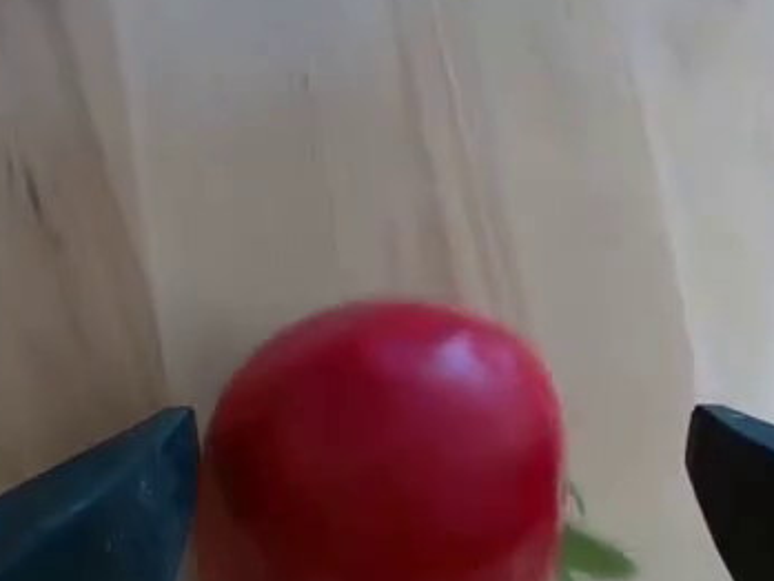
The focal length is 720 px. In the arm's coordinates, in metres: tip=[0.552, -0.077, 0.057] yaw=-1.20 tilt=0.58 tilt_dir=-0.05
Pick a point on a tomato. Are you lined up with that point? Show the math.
Tomato: pixel (387, 495)
Going straight down, the gripper lands at: (456, 438)
Gap right in the image: about -0.011 m
Gap up in the image: about -0.008 m
Image right, in the arm's axes = (cos(yaw), sin(yaw)) = (cos(-1.20), sin(-1.20)) = (0.362, -0.932)
Image up, in the arm's axes = (-sin(yaw), cos(yaw)) = (0.932, 0.362)
Move = gap right * image right + gap up * image up = -0.011 * (0.362, -0.932) + (-0.008) * (0.932, 0.362) = (-0.011, 0.007) m
New position = tip + move = (0.552, -0.077) + (-0.011, 0.007) = (0.541, -0.070) m
Length of the move = sqrt((-0.011)^2 + 0.007^2) = 0.013 m
Lined up (within 0.02 m)? 0.013 < 0.02, so yes
